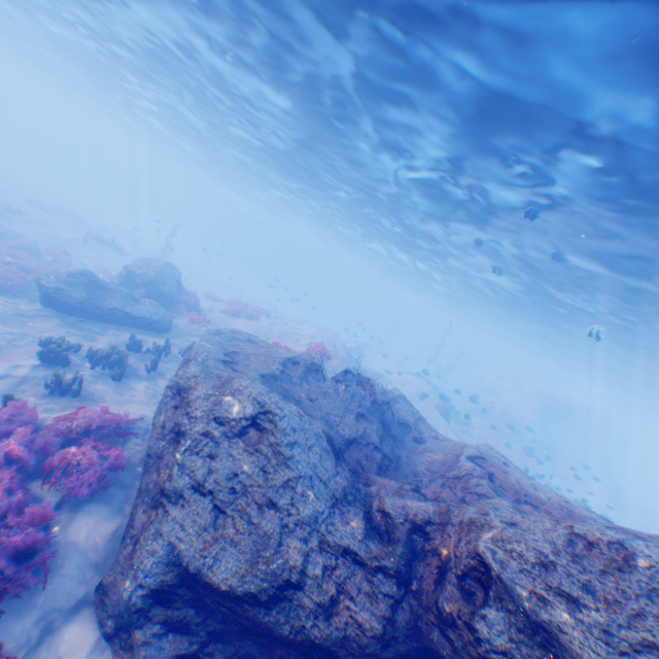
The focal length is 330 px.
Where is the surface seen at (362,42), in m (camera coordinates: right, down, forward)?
(0.98, -8.40, 9.65)

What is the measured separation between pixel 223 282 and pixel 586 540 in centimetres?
4979

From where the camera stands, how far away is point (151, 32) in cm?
1603

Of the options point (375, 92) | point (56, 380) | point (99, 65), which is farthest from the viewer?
point (99, 65)

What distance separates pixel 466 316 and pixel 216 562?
49.7 metres

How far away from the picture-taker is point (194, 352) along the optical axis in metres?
9.17

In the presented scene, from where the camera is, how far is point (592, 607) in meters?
3.59

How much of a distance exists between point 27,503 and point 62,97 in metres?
75.7

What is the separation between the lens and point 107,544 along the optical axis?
5930 mm

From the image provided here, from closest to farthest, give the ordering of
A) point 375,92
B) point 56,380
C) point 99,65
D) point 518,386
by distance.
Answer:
point 56,380 < point 375,92 < point 99,65 < point 518,386

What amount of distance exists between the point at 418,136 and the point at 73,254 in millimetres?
25037

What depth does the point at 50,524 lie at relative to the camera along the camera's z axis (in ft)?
18.9

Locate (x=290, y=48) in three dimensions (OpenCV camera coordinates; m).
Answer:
(-1.37, -9.92, 11.65)

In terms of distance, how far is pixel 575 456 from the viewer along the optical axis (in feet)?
136

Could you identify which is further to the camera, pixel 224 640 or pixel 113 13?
pixel 113 13

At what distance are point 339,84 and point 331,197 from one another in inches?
581

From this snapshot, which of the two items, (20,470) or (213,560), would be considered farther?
(20,470)

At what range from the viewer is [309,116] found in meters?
15.7

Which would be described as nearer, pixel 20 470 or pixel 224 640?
pixel 224 640

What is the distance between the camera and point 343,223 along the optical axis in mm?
33750

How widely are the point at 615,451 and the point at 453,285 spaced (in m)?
47.8

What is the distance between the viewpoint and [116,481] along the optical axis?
679 centimetres

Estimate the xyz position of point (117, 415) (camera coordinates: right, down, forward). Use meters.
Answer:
(-5.07, 2.06, 7.89)
